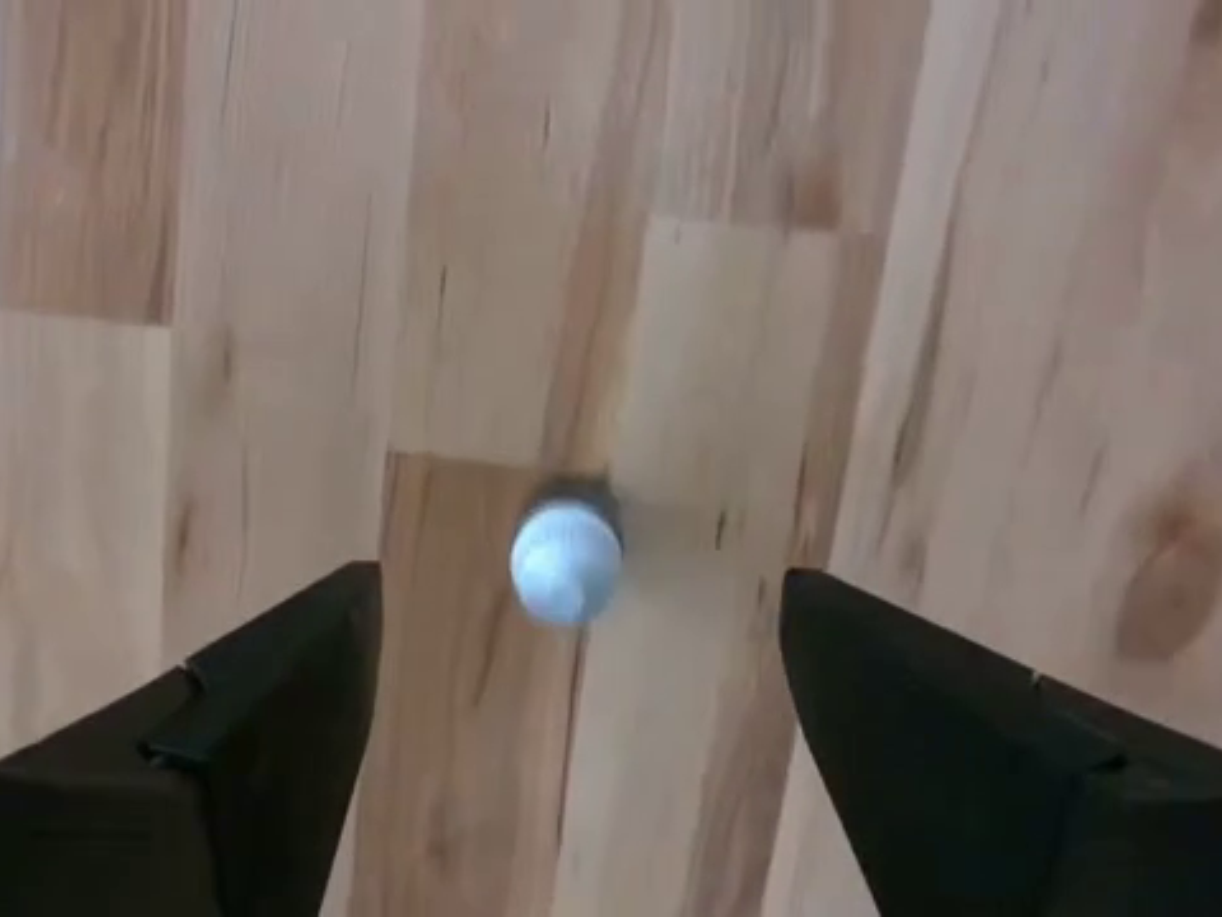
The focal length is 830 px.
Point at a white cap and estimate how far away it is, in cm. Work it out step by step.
Pixel: (563, 548)
Opposite edges: (510, 562), (619, 562)
Span in the image = 619 - 510 = 109 px
True span ≈ 1.7 cm
Distance = focal length · true span / span in the image = 830 · 1.7 / 109 = 12.9 cm
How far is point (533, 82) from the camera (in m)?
0.147
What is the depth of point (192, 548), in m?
0.167
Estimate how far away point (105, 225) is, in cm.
15.6
